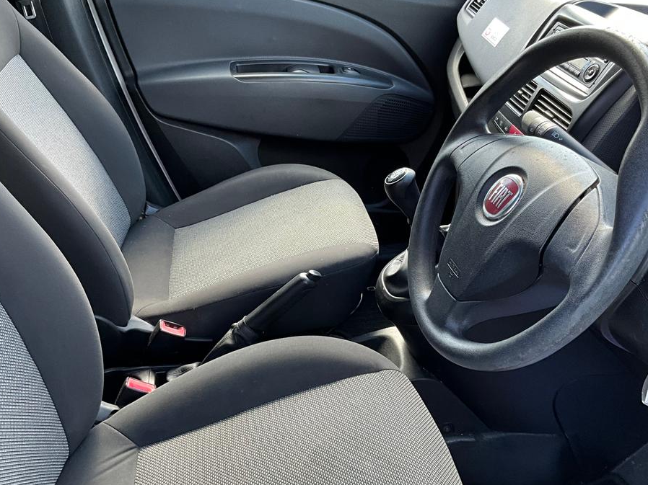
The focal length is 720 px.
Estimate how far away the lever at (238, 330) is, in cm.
121.9
